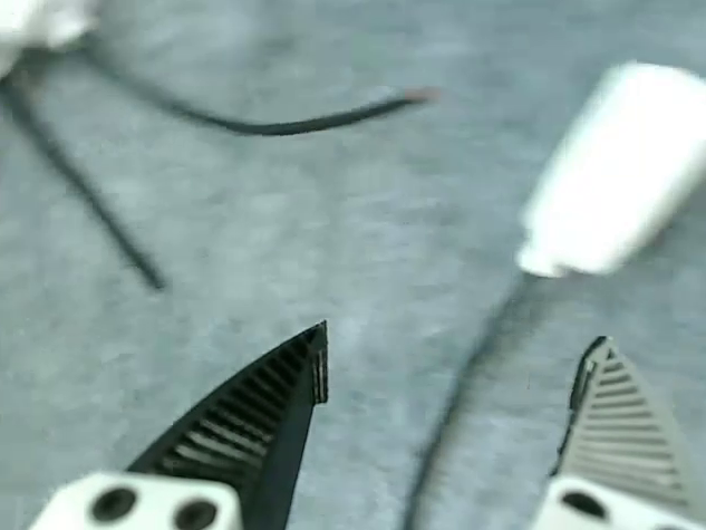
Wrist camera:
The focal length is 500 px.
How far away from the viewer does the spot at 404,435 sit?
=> Roughly 18.1 centimetres
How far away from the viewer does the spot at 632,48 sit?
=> Roughly 13.2 centimetres
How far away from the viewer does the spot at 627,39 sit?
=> Roughly 13.1 centimetres
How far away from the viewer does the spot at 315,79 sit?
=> Roughly 15.0 centimetres
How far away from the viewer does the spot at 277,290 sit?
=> Roughly 17.4 centimetres
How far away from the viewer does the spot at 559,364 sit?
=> Roughly 16.2 centimetres
